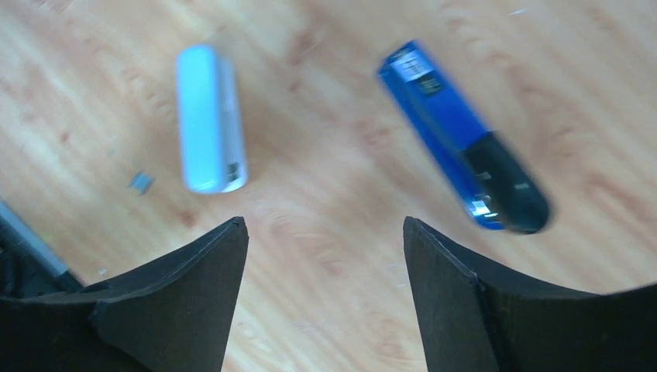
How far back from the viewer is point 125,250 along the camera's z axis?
291 mm

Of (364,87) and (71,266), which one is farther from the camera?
(71,266)

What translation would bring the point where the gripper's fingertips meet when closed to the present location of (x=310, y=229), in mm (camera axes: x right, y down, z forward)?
(-11, 20, 122)

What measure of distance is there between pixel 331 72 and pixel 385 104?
49 millimetres

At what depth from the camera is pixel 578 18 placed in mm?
236

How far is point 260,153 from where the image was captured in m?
0.270

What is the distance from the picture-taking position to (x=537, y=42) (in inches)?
9.46

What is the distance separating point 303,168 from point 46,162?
0.232m

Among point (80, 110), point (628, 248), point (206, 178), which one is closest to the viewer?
point (206, 178)

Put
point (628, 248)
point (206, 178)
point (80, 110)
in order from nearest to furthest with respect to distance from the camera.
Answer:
point (206, 178)
point (628, 248)
point (80, 110)

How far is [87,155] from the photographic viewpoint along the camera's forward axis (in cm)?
28.7

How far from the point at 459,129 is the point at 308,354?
0.216 metres

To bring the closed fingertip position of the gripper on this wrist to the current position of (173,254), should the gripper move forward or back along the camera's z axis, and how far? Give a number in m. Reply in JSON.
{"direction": "back", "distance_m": 0.050}

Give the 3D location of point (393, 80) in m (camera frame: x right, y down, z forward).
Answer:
(0.047, -0.071, 0.228)

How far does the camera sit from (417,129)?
253 millimetres

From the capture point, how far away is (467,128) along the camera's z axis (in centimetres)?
20.2

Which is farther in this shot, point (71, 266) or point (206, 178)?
point (71, 266)

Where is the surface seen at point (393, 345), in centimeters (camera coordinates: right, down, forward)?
(5.7, 13.2, 27.2)

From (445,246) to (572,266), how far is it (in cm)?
21.6

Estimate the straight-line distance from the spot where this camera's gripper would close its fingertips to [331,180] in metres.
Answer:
0.118

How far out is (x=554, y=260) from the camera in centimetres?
25.2

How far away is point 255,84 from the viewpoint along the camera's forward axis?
26.6 centimetres

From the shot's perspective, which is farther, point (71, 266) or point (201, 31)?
point (71, 266)

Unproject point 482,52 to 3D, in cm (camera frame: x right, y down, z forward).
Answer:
(11.7, -9.8, 24.5)

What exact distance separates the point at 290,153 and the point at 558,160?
7.97 inches

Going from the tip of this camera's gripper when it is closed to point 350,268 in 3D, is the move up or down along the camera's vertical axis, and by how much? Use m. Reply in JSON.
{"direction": "down", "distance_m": 0.051}

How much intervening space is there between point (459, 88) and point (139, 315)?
0.819 ft
